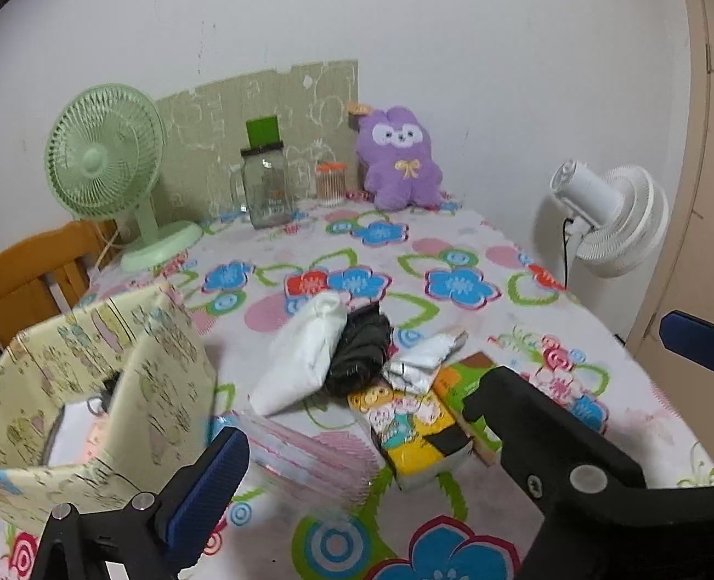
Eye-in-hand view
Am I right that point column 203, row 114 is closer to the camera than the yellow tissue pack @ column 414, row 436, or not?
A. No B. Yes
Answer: A
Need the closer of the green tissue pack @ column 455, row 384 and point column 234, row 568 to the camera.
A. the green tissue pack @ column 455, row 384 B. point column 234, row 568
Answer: B
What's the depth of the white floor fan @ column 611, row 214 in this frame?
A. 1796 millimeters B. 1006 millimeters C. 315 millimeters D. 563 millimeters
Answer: D
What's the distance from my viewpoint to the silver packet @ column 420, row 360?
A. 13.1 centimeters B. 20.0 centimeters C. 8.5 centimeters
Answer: B
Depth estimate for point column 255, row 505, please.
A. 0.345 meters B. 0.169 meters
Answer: B
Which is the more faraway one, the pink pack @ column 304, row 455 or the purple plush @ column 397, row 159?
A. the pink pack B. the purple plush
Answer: B
